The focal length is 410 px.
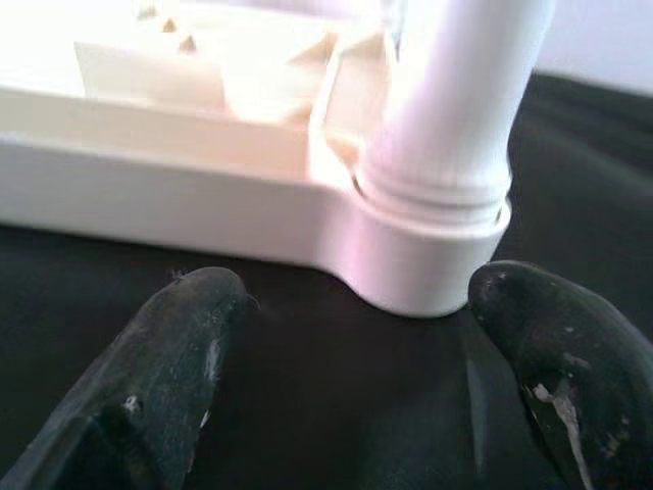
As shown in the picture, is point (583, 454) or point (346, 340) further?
point (346, 340)

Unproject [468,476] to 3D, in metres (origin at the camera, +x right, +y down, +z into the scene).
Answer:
(0.035, 0.058, 0.101)

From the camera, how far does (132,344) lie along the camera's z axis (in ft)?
0.21

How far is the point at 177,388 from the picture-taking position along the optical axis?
0.212 ft

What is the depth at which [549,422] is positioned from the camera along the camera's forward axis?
0.07m

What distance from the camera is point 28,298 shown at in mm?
135

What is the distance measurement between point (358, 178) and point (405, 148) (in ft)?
0.06

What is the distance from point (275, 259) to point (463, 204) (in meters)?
0.07

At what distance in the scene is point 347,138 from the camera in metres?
0.15

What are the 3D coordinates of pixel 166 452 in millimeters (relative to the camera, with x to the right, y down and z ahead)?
(-24, 32, 63)

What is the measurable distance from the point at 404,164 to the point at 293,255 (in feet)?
0.19

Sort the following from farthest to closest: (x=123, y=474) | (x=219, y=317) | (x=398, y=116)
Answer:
(x=398, y=116)
(x=219, y=317)
(x=123, y=474)

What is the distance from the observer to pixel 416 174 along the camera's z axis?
0.12 m

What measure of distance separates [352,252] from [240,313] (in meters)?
0.06

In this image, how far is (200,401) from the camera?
0.07 metres

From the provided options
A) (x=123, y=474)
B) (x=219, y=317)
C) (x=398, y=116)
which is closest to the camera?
(x=123, y=474)

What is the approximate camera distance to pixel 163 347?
0.06 meters

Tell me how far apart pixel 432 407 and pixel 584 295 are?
6.2 cm

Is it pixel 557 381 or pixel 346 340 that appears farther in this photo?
pixel 346 340

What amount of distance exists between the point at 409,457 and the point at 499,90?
0.10 meters

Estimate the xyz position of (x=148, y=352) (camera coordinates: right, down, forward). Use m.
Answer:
(-0.027, 0.017, 0.062)

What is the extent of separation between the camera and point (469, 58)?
0.11m

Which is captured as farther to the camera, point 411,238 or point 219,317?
point 411,238
